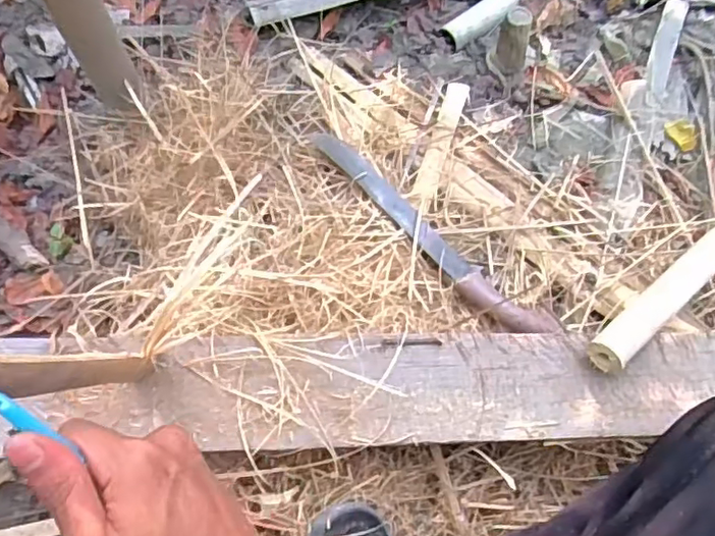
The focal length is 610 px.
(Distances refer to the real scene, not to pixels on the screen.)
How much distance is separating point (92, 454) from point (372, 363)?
1.191 feet

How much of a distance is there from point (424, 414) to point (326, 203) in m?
0.33

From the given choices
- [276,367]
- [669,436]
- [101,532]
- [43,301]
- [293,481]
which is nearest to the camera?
[101,532]

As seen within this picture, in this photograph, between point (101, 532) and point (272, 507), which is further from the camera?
point (272, 507)

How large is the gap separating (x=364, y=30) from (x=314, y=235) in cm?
41.3

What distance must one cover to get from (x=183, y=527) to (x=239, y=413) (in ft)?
1.06

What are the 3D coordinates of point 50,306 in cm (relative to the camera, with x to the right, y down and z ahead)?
(-39.6, 4.9, 79.3)

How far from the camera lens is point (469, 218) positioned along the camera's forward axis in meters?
0.82

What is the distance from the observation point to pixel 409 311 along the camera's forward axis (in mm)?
748

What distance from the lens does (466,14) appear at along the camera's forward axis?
1002 millimetres

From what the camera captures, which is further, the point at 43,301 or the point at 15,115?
the point at 15,115

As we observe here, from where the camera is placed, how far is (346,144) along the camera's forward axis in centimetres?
86.3

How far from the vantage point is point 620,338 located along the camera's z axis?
1.947ft

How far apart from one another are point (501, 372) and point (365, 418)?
0.14m

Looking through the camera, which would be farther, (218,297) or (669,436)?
(218,297)

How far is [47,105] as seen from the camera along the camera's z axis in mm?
917

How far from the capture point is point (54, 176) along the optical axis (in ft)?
2.92

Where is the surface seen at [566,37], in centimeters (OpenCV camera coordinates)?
(33.8, -37.3, 99.4)

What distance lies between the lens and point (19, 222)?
87.0 centimetres

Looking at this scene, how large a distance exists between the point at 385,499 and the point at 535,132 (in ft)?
1.83

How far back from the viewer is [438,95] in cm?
89.3

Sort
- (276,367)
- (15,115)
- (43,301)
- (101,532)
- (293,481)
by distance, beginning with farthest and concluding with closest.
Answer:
1. (15,115)
2. (43,301)
3. (293,481)
4. (276,367)
5. (101,532)

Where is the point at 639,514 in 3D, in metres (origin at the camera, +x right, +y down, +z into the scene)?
(0.210, 0.183, 0.459)
